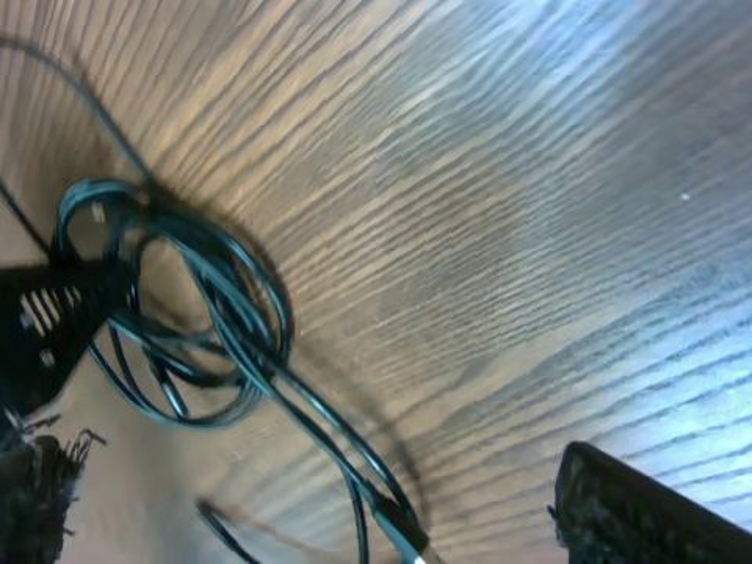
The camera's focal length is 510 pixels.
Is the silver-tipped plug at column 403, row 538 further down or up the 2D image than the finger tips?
Down.
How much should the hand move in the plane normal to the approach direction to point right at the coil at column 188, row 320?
7.5cm left and 6.7cm down.
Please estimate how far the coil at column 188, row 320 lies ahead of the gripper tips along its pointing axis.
17.6cm.
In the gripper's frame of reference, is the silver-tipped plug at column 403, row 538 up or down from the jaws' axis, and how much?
14.5cm down.
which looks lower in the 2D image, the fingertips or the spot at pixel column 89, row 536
The spot at pixel column 89, row 536.
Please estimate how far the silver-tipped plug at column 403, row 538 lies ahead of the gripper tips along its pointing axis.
10.0cm.
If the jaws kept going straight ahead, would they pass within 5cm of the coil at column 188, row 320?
No.
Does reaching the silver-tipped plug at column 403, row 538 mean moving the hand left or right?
Right.
